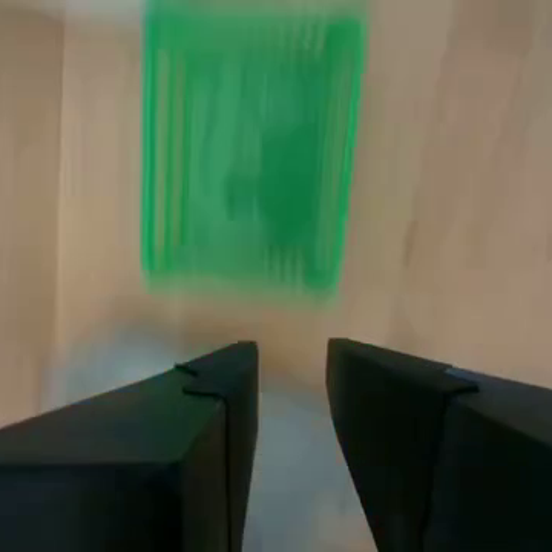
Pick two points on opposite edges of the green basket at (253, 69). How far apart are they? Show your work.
Actual size ≈ 12.4 cm
Edges: (143, 147), (351, 153)
Size in the image = √((351 − 143)² + (153 − 147)²) = 208 px
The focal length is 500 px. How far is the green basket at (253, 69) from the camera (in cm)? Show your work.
Depth = focal length × actual size / size in the image = 500 × 12.4 / 208 = 29.8 cm
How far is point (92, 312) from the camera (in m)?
0.331
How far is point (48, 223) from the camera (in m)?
0.317
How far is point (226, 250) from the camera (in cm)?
31.3
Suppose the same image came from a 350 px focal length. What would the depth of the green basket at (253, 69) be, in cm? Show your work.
Depth = focal length × actual size / size in the image = 350 × 12.4 / 208 = 20.9 cm
